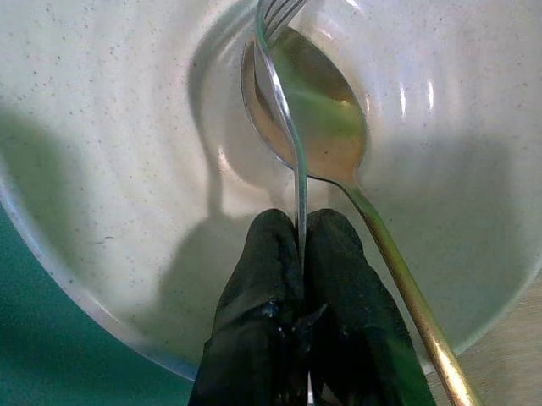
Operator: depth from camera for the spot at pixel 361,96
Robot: 5.5in
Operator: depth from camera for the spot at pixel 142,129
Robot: 4.1in
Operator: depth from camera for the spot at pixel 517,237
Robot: 4.5in
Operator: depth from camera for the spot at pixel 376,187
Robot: 5.5in
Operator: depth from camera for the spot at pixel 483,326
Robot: 4.1in
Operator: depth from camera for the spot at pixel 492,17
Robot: 4.8in
